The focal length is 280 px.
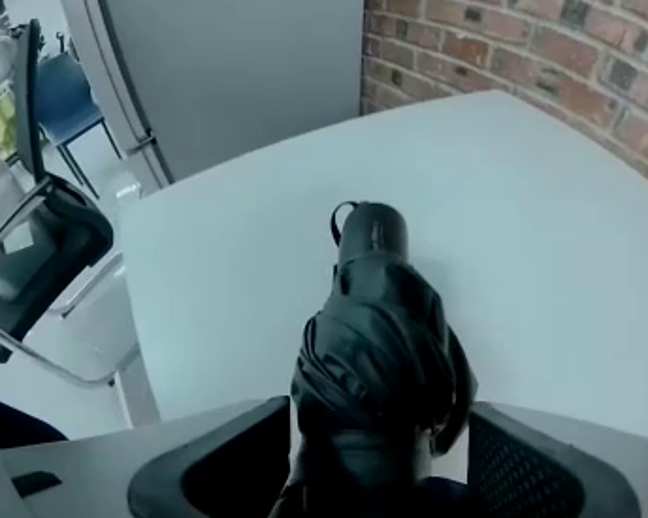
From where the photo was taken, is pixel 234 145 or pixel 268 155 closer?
pixel 268 155

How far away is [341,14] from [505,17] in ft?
1.08

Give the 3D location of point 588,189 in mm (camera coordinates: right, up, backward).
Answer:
(305, 84, -241)

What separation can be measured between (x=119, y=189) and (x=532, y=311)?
2090mm

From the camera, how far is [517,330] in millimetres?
158

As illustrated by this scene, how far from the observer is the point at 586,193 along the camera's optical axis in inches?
9.35

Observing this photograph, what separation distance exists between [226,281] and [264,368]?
2.70 inches

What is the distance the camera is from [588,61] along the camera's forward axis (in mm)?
257

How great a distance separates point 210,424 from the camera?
0.08 meters

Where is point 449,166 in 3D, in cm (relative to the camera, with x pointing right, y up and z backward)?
(12.7, 9.6, -26.6)

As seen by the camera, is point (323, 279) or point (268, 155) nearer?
point (323, 279)

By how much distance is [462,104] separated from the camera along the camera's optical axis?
36.2cm

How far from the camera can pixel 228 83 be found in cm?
48.5

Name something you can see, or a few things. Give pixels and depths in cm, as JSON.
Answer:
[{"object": "umbrella", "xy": [377, 341], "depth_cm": 8.6}]

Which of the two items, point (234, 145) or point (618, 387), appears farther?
point (234, 145)

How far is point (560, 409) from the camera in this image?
12.3cm

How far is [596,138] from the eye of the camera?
11.93 inches

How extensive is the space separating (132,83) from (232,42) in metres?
0.18
